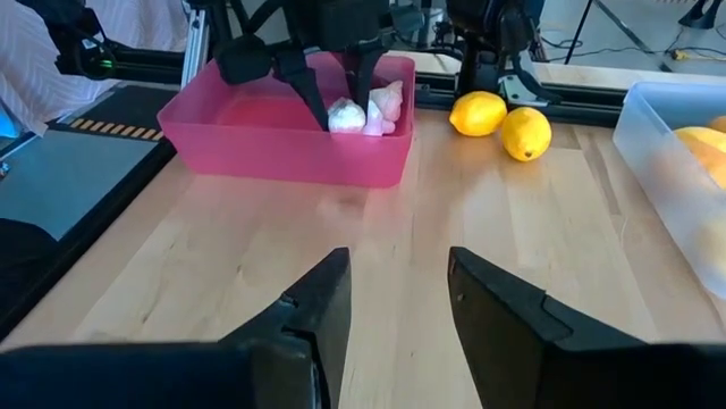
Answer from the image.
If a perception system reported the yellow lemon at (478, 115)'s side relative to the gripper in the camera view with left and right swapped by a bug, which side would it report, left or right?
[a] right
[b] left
b
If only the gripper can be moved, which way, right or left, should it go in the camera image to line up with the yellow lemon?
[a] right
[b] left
a
